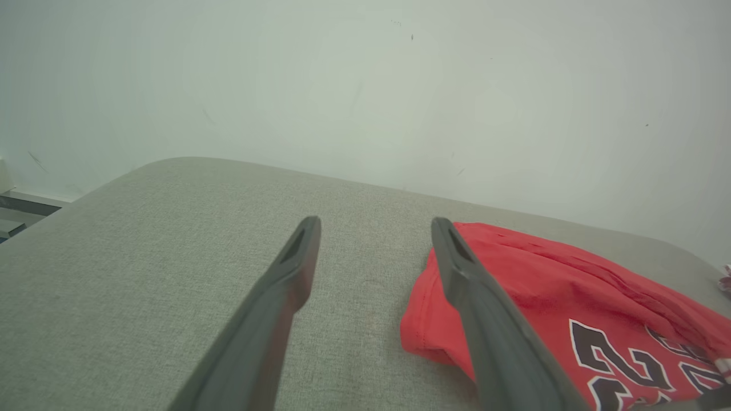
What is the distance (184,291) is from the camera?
0.219 metres

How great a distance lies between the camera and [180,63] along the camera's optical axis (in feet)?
1.778

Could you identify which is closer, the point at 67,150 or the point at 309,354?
the point at 309,354

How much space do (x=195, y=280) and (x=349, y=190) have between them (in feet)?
0.823

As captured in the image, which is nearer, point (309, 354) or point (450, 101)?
point (309, 354)

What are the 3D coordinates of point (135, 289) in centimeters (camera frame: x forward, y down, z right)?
(21.3, 5.9, -18.5)

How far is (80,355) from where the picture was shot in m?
0.168

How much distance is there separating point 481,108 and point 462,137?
69mm

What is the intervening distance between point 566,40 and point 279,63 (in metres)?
0.574

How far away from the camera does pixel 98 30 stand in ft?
1.675

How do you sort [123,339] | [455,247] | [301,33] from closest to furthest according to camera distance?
[455,247] → [123,339] → [301,33]

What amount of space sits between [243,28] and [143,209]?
1.362 ft

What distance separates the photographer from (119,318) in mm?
192

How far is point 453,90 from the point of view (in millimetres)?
565

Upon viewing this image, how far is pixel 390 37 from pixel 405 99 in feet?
0.385

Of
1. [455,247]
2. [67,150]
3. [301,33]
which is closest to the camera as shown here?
[455,247]

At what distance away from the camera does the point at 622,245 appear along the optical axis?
1.471ft

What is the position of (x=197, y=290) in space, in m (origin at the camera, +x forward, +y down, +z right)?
(0.222, 0.061, -0.138)

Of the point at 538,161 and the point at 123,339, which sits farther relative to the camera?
the point at 538,161

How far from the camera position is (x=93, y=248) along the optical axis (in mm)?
244

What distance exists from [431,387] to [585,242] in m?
0.393

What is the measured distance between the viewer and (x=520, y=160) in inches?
24.83

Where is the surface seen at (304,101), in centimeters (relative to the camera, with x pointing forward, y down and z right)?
(57.7, -24.5, -12.9)
